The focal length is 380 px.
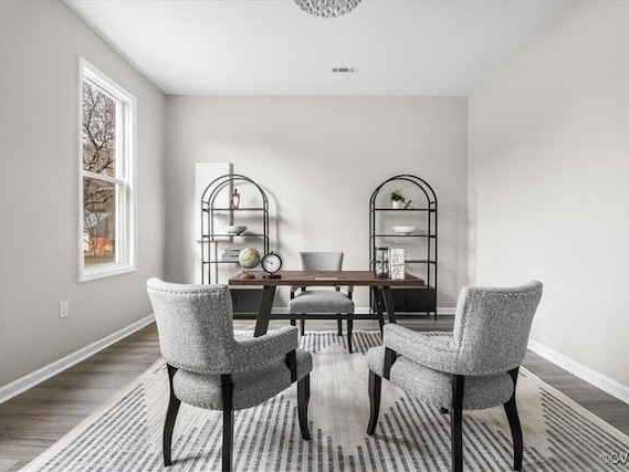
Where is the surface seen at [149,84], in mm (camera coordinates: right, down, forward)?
(-1898, -1746, 4366)

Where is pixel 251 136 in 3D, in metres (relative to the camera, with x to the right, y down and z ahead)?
(-0.79, -1.26, 4.78)

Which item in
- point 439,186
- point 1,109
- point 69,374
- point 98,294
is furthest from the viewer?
point 439,186

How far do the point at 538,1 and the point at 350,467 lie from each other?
3332mm

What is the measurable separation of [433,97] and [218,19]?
287cm

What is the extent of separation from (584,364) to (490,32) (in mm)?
2750

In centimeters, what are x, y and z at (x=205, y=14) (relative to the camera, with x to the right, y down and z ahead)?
(-86, -174, 298)

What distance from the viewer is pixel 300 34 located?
3.27 metres

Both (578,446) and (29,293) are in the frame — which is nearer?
(578,446)

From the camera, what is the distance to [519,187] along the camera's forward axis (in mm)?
3602

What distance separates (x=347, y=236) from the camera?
4.78 meters

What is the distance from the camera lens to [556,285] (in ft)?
9.95

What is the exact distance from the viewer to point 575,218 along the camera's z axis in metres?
2.81

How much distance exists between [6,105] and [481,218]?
442 cm

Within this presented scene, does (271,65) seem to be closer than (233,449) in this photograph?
No

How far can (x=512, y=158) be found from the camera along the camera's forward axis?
3710 millimetres

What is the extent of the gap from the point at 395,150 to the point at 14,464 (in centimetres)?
442

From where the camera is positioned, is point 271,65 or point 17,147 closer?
point 17,147

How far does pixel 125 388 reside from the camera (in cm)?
252

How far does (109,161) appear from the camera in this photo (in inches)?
147

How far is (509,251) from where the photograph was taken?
378cm

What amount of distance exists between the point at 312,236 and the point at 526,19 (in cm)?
301

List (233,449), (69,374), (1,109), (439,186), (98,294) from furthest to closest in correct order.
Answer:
(439,186) → (98,294) → (69,374) → (1,109) → (233,449)
